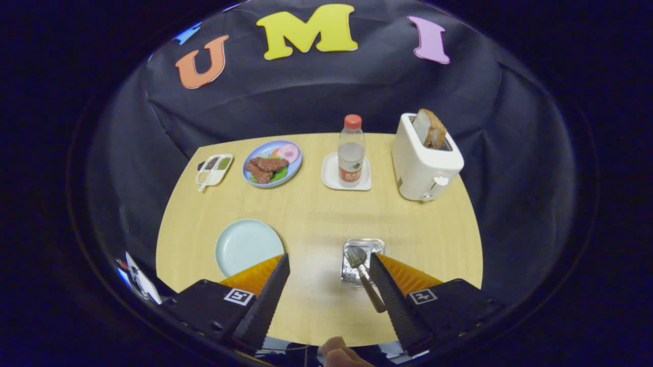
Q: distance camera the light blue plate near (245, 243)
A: Relative to the camera, the light blue plate near (245, 243) sits at a depth of 35.6 cm.
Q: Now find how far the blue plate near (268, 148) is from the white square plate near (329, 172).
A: The white square plate near (329, 172) and the blue plate near (268, 148) are 26.1 cm apart.
